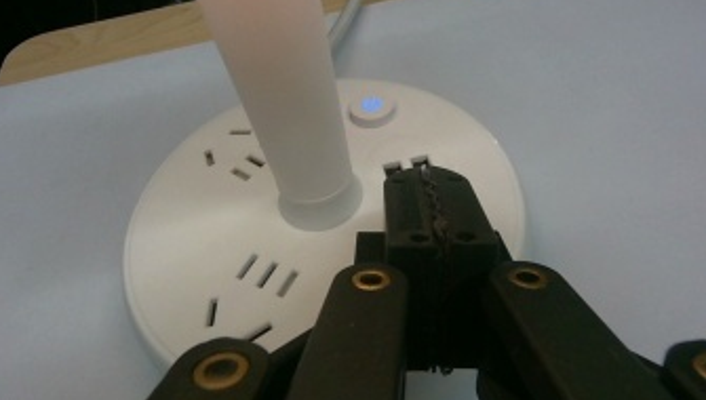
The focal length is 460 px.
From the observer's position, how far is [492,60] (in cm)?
21.4

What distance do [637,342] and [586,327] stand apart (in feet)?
0.275

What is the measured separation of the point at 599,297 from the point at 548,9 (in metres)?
0.167

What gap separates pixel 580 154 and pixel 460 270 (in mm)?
119

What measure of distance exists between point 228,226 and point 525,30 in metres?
0.180

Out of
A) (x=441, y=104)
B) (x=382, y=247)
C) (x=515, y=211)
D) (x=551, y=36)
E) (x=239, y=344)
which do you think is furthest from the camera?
(x=551, y=36)

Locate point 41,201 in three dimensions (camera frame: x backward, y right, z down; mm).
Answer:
(-195, -128, 0)

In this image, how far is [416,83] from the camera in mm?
210

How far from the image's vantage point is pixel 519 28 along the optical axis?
0.745ft

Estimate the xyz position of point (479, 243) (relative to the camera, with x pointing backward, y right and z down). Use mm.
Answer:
(-78, 22, 7)

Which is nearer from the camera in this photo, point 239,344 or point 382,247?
point 239,344

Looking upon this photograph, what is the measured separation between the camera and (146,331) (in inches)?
4.64

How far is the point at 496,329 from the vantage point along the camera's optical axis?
0.233 ft

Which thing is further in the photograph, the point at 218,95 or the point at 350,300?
the point at 218,95

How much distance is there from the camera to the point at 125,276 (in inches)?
5.05

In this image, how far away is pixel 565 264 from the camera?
5.65 inches

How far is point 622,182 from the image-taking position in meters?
0.161

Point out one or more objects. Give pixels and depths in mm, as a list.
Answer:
- button (371,106): 154 mm
